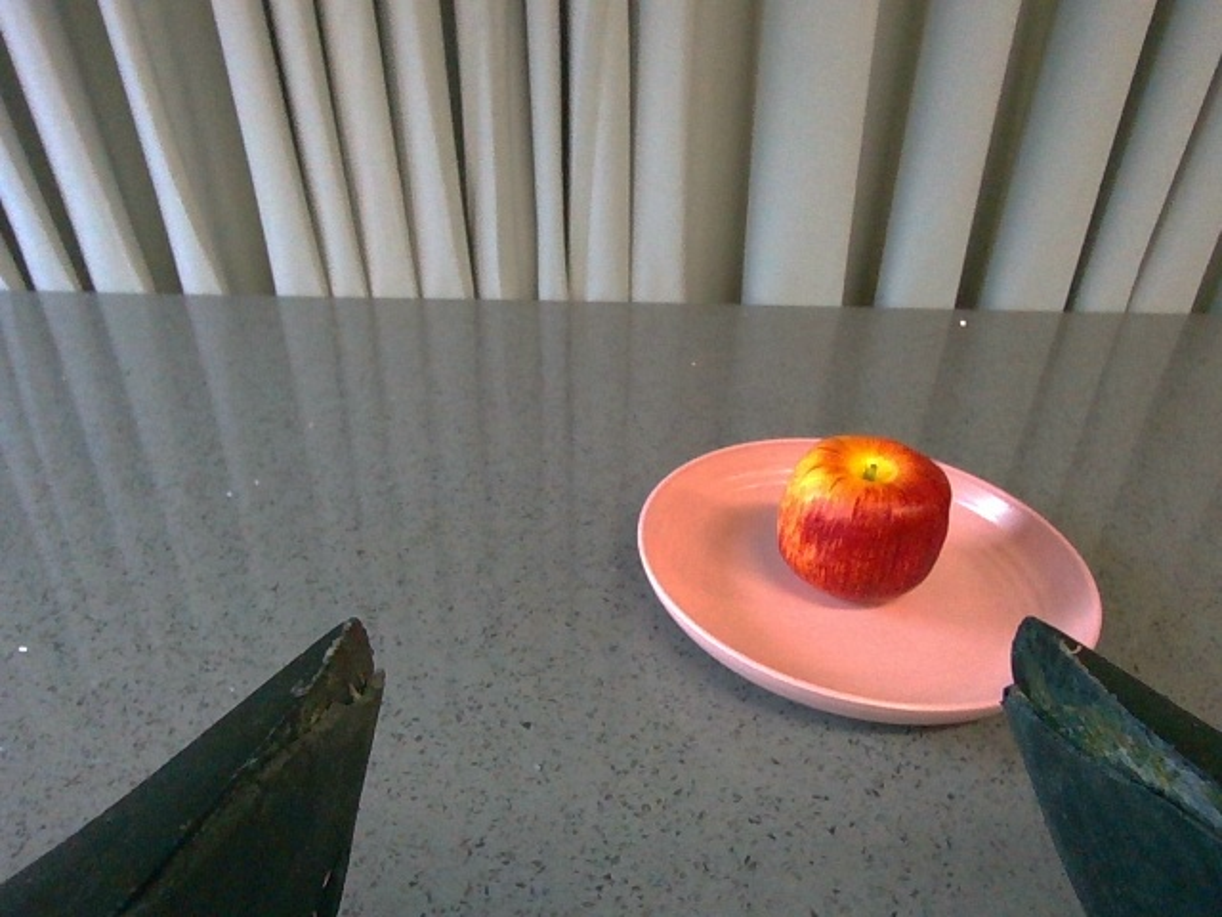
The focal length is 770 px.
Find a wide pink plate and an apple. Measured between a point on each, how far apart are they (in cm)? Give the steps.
Wide pink plate: at (923, 658), depth ~ 31.1 cm
Apple: at (863, 516), depth ~ 30.1 cm
Gap across the image ~ 6.5 cm
Depth gap = 31.1 - 30.1 = 1.0 cm
Total distance = sqrt(gap across the image**2 + depth gap**2) = sqrt(6.5**2 + 1.0**2) = 6.6 cm
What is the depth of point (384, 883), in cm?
22.7
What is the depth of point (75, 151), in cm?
67.2
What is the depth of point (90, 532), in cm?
38.8
